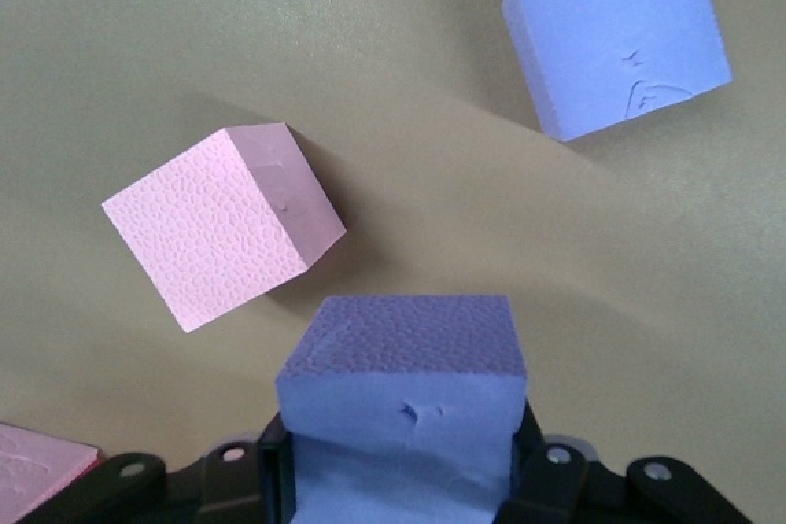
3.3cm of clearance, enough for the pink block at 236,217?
no
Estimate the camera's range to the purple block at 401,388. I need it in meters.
roughly 0.122m
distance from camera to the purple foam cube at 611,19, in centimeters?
roughly 17.8cm
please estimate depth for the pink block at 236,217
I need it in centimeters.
roughly 19.9cm
